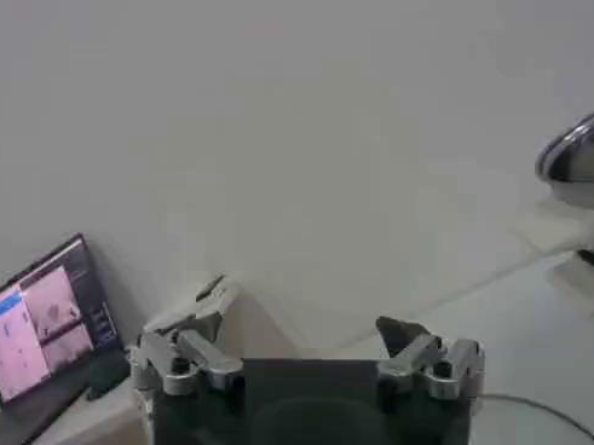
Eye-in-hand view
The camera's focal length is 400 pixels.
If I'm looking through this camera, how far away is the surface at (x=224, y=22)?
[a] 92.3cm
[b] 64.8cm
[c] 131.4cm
[b] 64.8cm
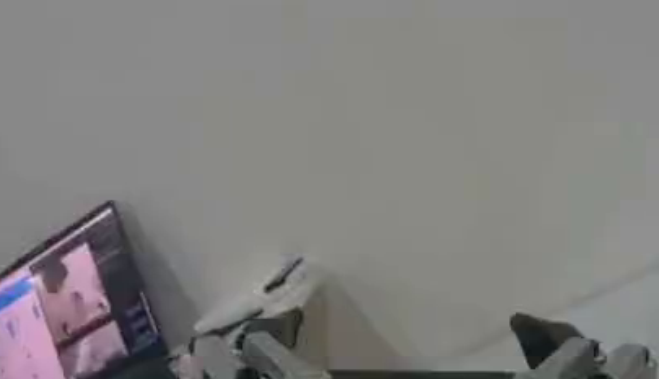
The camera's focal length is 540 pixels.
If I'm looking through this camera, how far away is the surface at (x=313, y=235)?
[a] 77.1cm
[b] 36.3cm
[a] 77.1cm
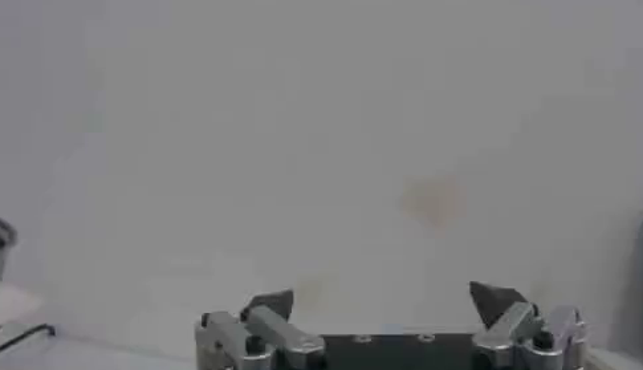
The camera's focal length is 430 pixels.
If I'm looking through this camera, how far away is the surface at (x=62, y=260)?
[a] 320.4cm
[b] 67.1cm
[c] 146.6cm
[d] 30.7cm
[b] 67.1cm
